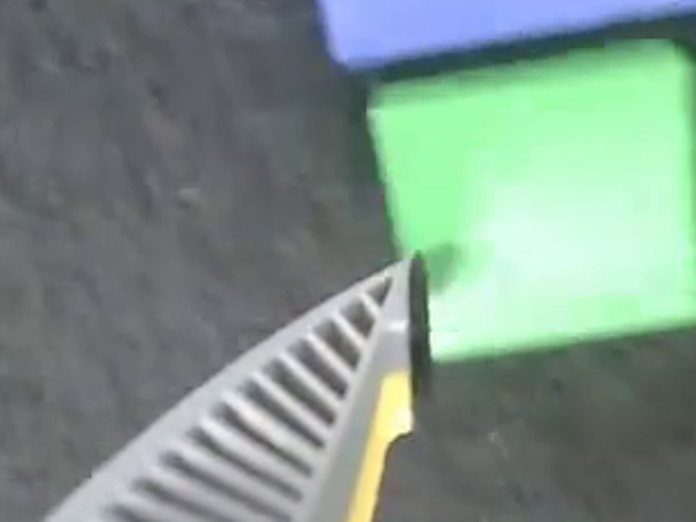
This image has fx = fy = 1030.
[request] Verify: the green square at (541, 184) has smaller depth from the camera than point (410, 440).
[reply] Yep.
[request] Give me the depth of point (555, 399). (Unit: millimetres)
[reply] 148mm.
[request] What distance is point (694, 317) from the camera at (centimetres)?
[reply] 13.8cm.
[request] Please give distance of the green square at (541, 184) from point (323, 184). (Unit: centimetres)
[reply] 2.9cm.
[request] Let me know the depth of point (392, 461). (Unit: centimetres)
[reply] 15.8cm.
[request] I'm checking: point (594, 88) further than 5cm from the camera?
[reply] Yep.
